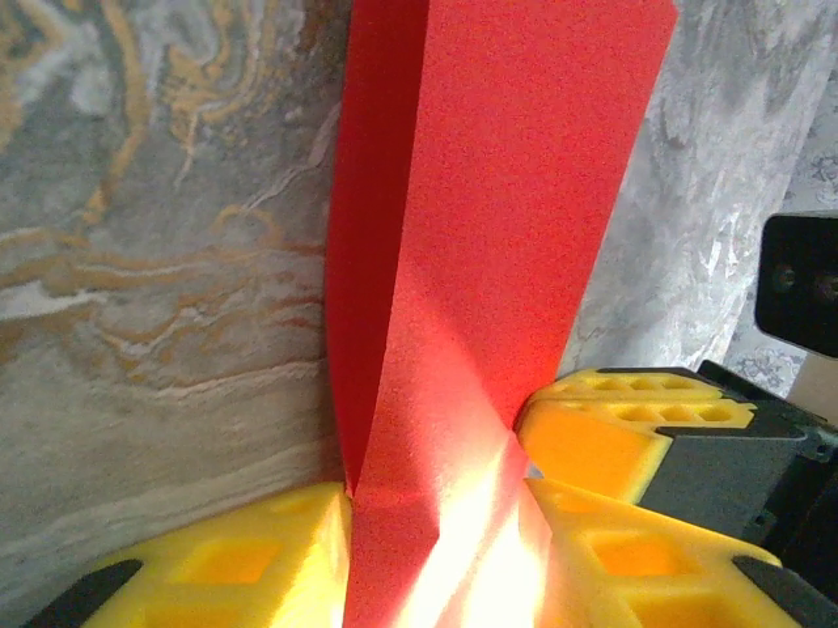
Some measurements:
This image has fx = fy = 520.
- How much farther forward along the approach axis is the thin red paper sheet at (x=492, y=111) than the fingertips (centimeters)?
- approximately 2.7 cm
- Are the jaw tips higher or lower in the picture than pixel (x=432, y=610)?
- higher
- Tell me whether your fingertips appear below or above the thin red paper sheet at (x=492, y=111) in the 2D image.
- below
